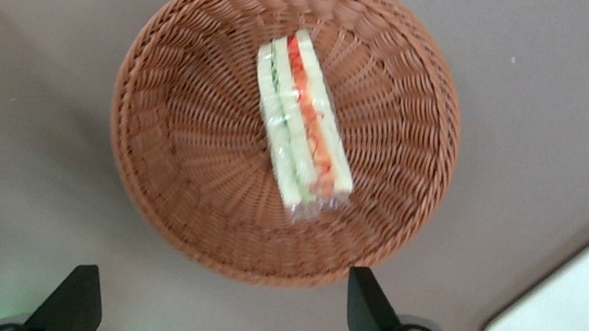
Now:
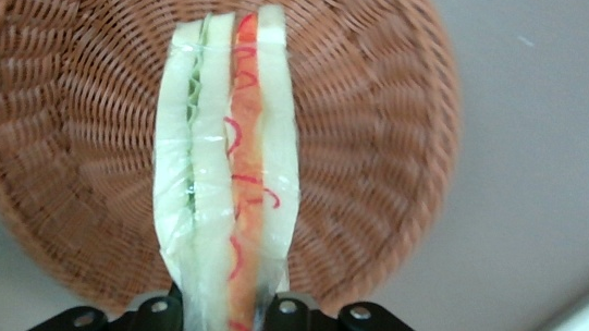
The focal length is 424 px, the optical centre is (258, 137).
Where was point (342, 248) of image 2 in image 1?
[377, 216]
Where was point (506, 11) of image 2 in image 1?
[493, 38]
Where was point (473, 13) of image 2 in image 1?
[468, 41]
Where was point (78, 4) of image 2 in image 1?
[184, 50]
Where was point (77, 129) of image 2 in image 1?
[180, 136]
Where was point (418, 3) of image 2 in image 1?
[424, 43]
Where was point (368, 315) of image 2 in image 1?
on the gripper
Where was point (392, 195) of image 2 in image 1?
[412, 176]
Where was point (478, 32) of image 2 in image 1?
[473, 54]
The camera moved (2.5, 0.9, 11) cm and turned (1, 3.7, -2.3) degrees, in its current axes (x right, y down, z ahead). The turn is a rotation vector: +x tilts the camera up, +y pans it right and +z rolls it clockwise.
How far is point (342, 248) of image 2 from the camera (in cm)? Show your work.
Match in image 1: (377, 216)
Lens distortion: small
With the camera's turn undone = (377, 216) rotated by (-1, -3.7, 2.3) degrees = (345, 227)
Parallax in y = 227 − 248 = -21 px
Pixels from centre = 227 − 137 = 90 px
Depth = (focal length × move down − pixels from centre × move ahead) / parallax = (424 × 0.9 − 90 × 11) / (-21) = (381.6 − 990) / (-21) = -608.4 / (-21) = 29.0 cm
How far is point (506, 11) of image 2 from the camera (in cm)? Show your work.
Match in image 1: (493, 38)
Lens distortion: small
With the camera's turn undone = (493, 38) rotated by (-1, -3.7, 2.3) degrees = (461, 57)
Parallax in y = 57 − 11 = 46 px
Pixels from centre = 57 − 137 = -80 px
Depth = (focal length × move down − pixels from centre × move ahead) / parallax = (424 × 0.9 − (-80) × 11) / 46 = (381.6 − (-880)) / 46 = 1261.6 / 46 = 27.4 cm
